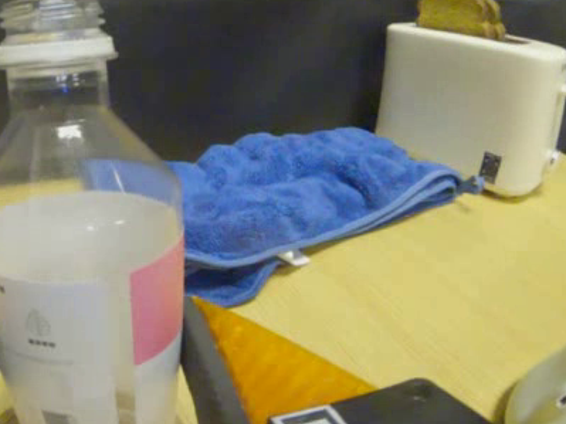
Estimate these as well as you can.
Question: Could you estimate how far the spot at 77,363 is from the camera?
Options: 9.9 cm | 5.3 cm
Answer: 9.9 cm

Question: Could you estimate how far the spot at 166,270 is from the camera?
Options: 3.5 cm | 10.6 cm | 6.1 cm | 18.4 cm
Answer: 10.6 cm

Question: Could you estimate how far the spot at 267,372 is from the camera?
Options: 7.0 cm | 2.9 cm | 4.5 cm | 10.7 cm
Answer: 10.7 cm

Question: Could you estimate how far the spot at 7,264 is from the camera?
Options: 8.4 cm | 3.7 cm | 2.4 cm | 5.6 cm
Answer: 8.4 cm

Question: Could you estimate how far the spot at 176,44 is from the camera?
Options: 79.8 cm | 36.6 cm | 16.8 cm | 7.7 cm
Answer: 36.6 cm

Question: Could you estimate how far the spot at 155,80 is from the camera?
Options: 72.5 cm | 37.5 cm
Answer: 37.5 cm

